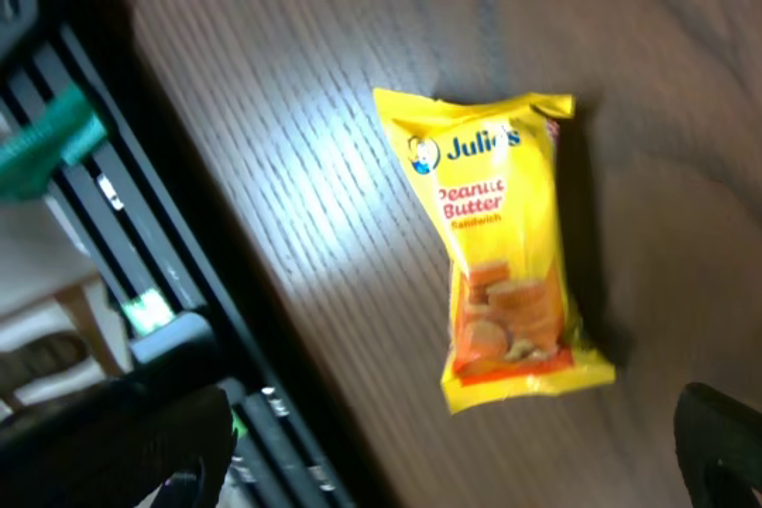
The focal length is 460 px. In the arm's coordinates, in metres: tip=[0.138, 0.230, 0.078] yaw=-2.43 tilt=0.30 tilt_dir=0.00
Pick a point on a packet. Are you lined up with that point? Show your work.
Packet: pixel (474, 150)
Going straight down, the gripper lands at: (490, 314)
Gap right in the image ~ -0.008 m
Gap up in the image ~ 0.054 m
Image right, in the arm's axes = (cos(yaw), sin(yaw)) = (cos(-2.43), sin(-2.43)) = (-0.757, -0.653)
Image up, in the arm's axes = (-sin(yaw), cos(yaw)) = (0.653, -0.757)
Move = gap right * image right + gap up * image up = -0.008 * (-0.757, -0.653) + 0.054 * (0.653, -0.757) = (0.041, -0.036) m
New position = tip + move = (0.138, 0.230) + (0.041, -0.036) = (0.179, 0.194) m
Length of the move = sqrt(0.041**2 + (-0.036)**2) = 0.055 m
Lined up (within 0.02 m)? 0.055 >= 0.02, so no
